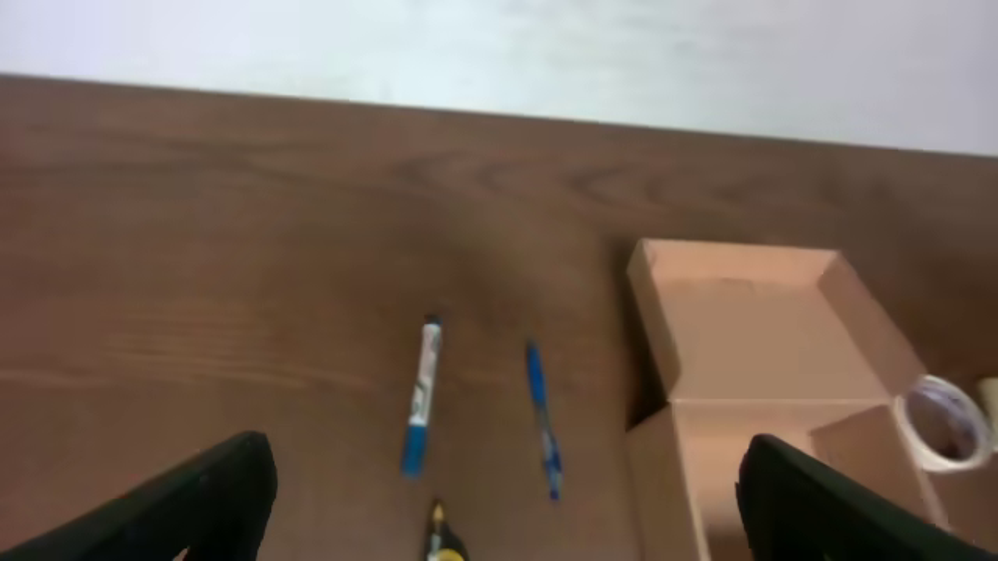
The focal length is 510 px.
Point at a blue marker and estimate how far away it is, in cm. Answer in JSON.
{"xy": [417, 429], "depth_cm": 42.8}
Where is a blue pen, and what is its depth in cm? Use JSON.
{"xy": [535, 373], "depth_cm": 47.6}
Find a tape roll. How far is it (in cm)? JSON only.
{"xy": [969, 427], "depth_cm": 49.8}
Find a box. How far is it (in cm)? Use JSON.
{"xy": [788, 363], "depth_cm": 40.9}
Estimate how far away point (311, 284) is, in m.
0.491
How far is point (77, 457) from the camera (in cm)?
39.3
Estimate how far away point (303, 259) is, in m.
0.503
